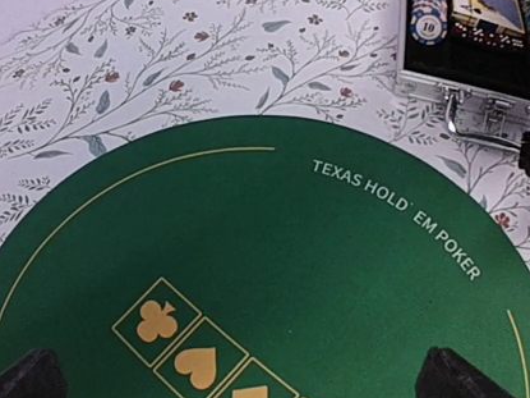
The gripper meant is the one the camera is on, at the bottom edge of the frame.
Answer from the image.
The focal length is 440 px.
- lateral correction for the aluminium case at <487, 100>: Right: 22.7 cm
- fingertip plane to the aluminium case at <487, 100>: 28.3 cm
